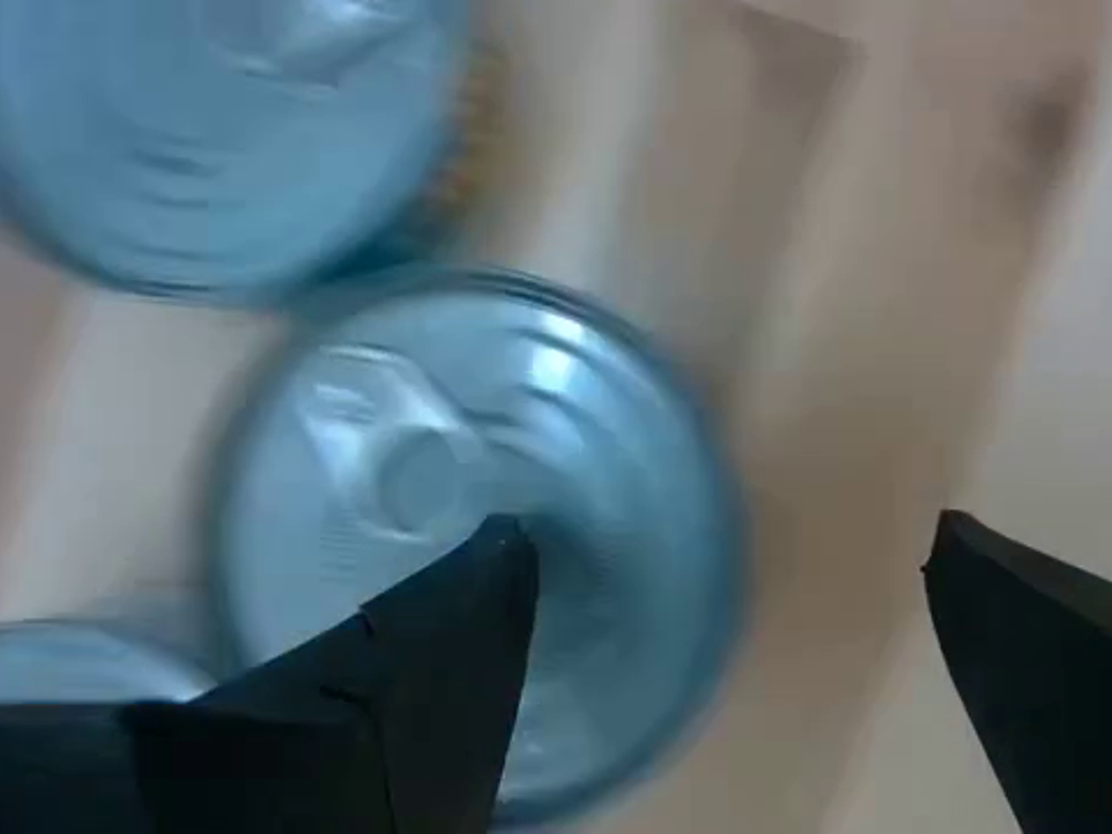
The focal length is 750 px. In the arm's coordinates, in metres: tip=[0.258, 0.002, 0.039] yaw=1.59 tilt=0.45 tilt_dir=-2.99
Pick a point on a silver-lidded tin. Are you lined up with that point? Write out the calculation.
Silver-lidded tin: at (471, 401)
Spot straight below the gripper: (728, 550)
Gap right in the picture ≈ -0.039 m
Gap up in the picture ≈ 0.023 m
Picture right, in the arm's axes = (cos(yaw), sin(yaw)) = (cos(1.59), sin(1.59)) = (-0.019, 1.000)
Picture up, in the arm's axes = (-sin(yaw), cos(yaw)) = (-1.000, -0.019)
Move = gap right × picture right + gap up × picture up = -0.039 × (-0.019, 1.000) + 0.023 × (-1.000, -0.019) = (-0.022, -0.039) m
New position = tip + move = (0.258, 0.002) + (-0.022, -0.039) = (0.236, -0.037) m
Distance to move = √((-0.022)² + (-0.039)²) = 0.045 m
Lined up (within 0.02 m)? 0.045 ≥ 0.02, so no
